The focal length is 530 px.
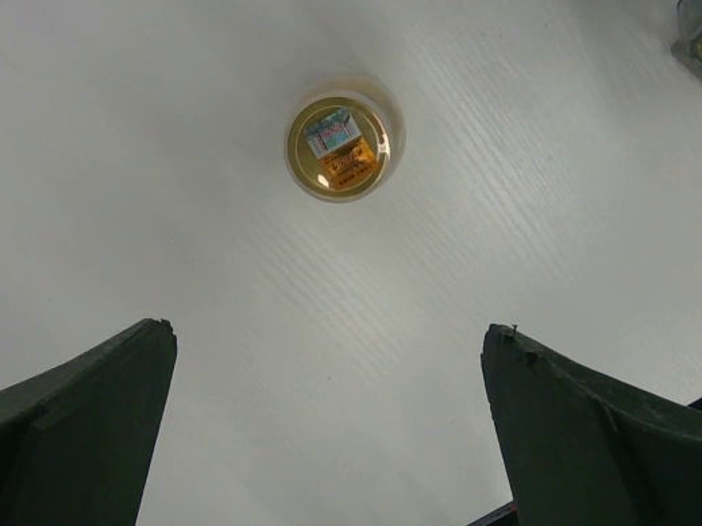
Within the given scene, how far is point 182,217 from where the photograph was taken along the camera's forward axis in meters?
0.298

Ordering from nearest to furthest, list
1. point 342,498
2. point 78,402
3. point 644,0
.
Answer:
point 78,402
point 644,0
point 342,498

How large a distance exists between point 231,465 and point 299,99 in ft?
0.799

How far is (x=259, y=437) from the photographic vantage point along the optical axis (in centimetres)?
34.7

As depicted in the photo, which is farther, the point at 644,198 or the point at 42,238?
the point at 42,238

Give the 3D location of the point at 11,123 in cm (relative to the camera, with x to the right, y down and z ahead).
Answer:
(-18.7, -7.7, 28.6)

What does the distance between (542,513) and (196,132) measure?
0.244 m

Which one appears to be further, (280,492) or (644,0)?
(280,492)

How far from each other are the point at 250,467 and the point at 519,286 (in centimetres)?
21.3

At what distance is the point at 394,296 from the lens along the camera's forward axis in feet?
1.006

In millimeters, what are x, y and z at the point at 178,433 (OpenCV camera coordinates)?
(-115, 114, 349)

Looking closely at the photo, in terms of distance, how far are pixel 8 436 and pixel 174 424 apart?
29.6 cm

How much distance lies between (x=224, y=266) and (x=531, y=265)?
0.569 ft

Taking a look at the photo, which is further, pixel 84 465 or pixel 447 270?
pixel 447 270

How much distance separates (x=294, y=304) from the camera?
31.2 cm

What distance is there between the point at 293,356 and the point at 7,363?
191mm

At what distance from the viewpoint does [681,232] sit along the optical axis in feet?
0.933

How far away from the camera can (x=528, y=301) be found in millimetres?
303

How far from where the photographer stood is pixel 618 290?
298 mm

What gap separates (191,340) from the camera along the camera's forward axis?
0.325 m

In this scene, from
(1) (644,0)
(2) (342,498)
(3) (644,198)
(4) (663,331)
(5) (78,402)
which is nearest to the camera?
(5) (78,402)

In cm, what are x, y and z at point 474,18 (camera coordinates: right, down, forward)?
(5.9, -11.8, 25.5)

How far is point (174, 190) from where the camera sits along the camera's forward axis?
293 mm
